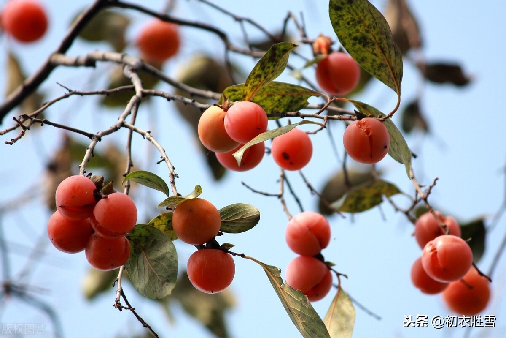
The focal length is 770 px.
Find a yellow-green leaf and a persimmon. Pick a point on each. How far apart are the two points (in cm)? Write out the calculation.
Yellow-green leaf: at (275, 97), depth ≈ 75.8 cm
Persimmon: at (246, 159), depth ≈ 75.1 cm
Offset across the image ≈ 6.8 cm
Depth offset = 75.8 - 75.1 = 0.7 cm
Straight-line distance = sqrt(offset across the image^2 + depth offset^2) = sqrt(6.8^2 + 0.7^2) = 6.8 cm
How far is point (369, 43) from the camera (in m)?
0.72
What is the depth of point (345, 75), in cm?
94.7
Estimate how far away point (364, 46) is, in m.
0.72
